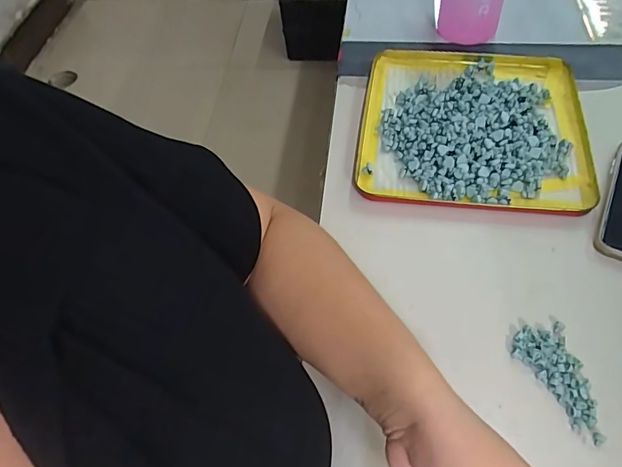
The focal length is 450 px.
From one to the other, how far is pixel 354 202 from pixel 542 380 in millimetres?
241

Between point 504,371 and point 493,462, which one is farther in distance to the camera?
point 504,371

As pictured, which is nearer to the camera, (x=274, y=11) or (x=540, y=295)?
(x=540, y=295)

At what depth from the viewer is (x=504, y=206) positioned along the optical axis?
0.433m

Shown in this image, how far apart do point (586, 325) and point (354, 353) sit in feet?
0.704

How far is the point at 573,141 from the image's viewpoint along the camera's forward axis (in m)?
0.472

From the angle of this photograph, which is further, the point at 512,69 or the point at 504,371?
the point at 512,69

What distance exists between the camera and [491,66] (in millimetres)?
561

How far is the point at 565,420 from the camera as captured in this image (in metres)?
0.314

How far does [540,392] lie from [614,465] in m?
0.067

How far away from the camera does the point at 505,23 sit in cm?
78.9

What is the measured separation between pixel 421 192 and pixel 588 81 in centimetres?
28.7

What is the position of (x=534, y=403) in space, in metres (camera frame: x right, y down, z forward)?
(0.173, 0.131, 0.326)

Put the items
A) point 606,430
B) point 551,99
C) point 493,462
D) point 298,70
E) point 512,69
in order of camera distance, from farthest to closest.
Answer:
point 298,70
point 512,69
point 551,99
point 606,430
point 493,462

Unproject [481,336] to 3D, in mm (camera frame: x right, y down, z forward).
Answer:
(143, 87, 363)

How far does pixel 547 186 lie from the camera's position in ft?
1.456

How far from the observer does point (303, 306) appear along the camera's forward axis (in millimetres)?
312

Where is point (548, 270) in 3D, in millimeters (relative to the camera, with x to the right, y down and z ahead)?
(214, 34, 386)

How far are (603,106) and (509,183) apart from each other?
0.205 m

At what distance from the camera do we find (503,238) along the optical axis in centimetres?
41.2

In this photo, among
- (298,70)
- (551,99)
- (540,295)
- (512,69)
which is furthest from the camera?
(298,70)

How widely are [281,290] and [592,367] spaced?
25.1cm

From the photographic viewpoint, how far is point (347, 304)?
11.71 inches
